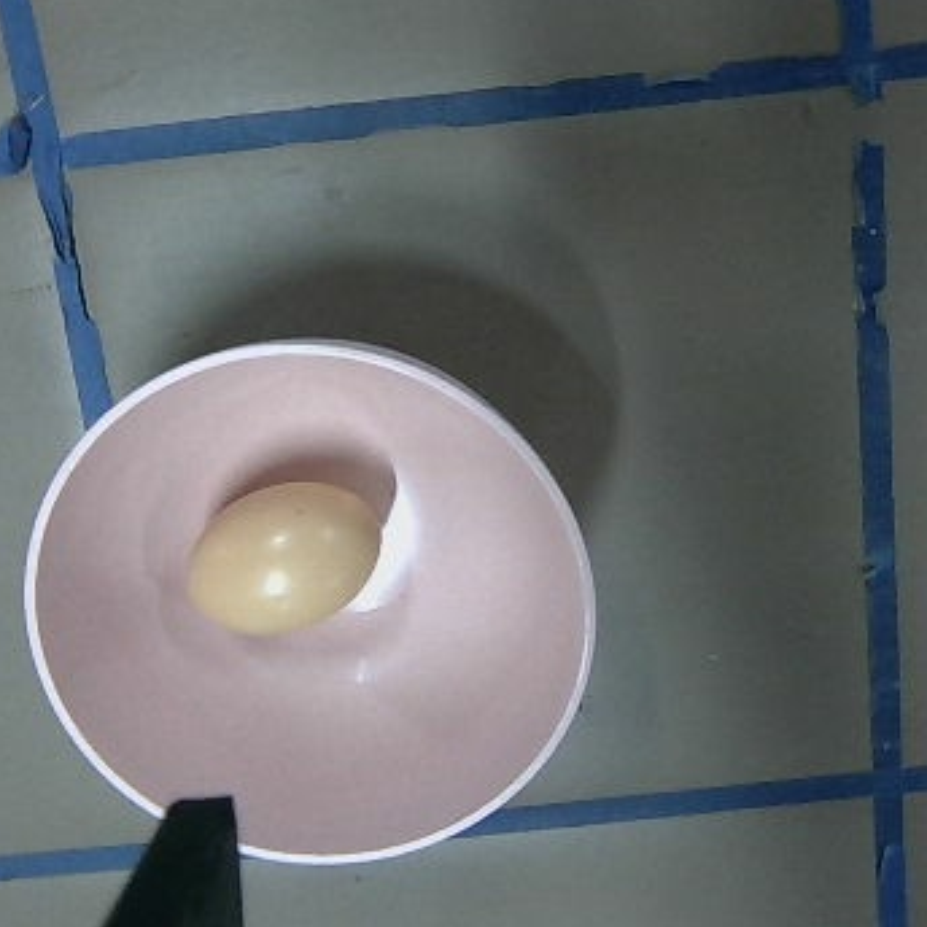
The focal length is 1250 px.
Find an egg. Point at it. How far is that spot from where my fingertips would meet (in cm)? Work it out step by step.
Where the fingertips would meet: at (610, 824), depth ≈ 16.0 cm
Egg: at (286, 553), depth ≈ 35.6 cm
Forward = object depth − fingertip depth = 35.6 − 16.0 = 19.6 cm
Right of the fingertips ≈ -7.7 cm
Down from the fingertips ≈ -0.7 cm
Distance = √(forward² + right² + down²) = √(19.6² + (-7.7)² + (-0.7)²) = 21.1 cm
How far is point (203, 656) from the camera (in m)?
0.383
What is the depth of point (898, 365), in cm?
38.6
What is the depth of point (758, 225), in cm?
37.4
